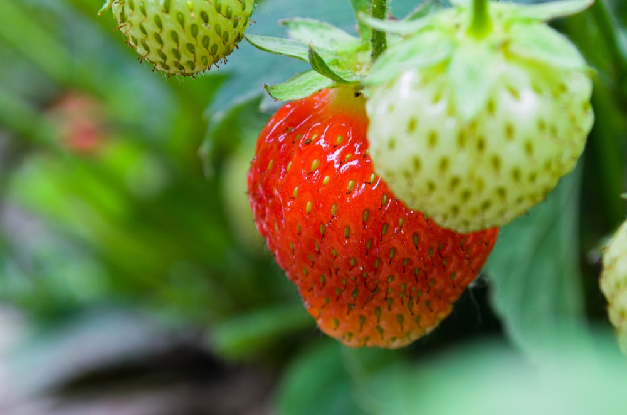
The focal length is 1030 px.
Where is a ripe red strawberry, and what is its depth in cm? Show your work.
Pixel: (353, 228)
Opposite edges: (273, 117), (429, 330)
Span in pixels = sqrt((429 - 273)**2 + (330 - 117)**2) = 264 px
True span ~ 3.2 cm
Distance from the camera = focal length * true span / span in pixels = 1030 * 3.2 / 264 = 12.5 cm
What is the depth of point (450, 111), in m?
0.10
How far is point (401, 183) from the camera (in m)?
0.10
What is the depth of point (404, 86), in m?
0.10
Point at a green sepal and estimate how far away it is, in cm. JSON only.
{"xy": [410, 56], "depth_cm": 10.2}
